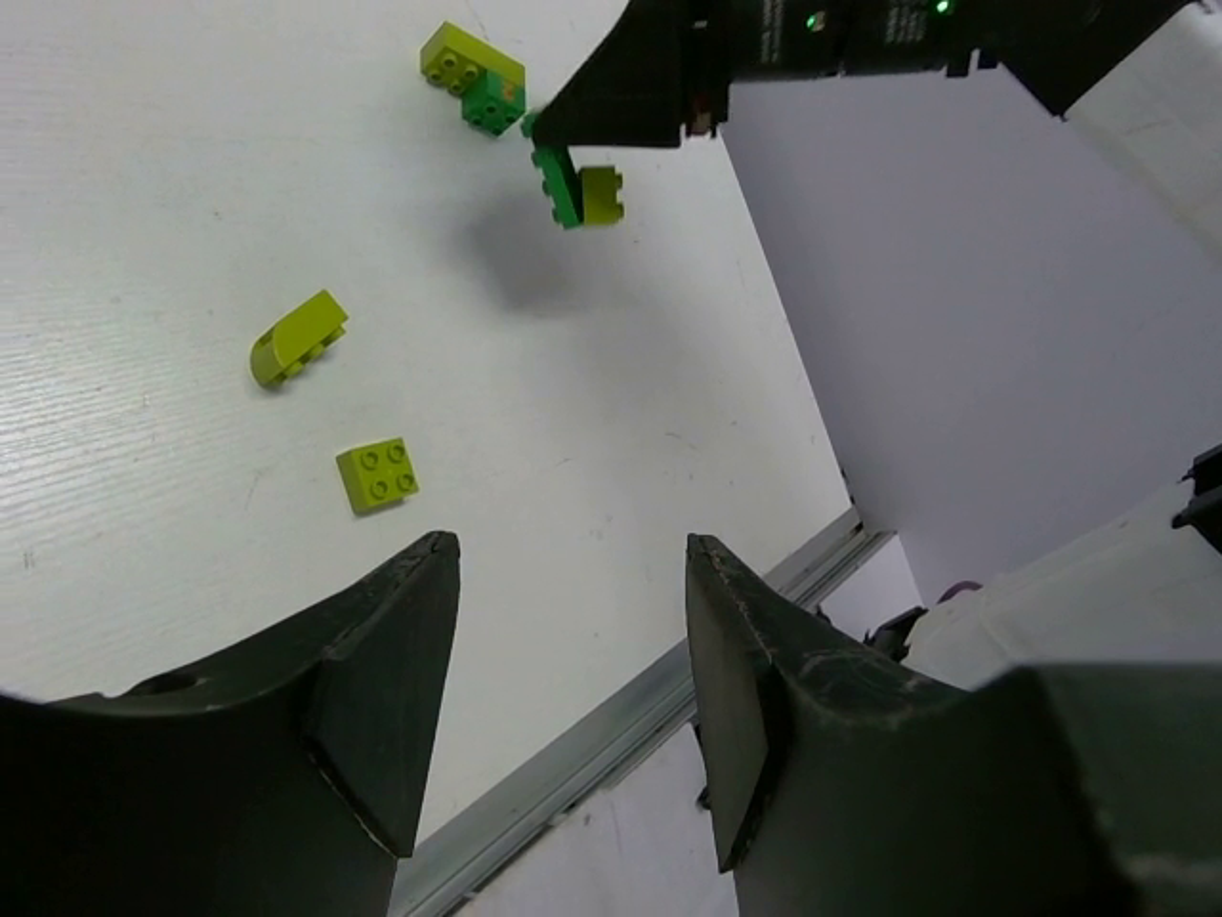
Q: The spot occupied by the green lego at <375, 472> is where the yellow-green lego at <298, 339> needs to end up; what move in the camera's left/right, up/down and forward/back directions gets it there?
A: right: 3.0cm, then down: 6.6cm, then forward: 2.6cm
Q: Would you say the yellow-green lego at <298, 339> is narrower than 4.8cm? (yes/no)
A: yes
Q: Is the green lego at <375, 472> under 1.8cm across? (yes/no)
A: no
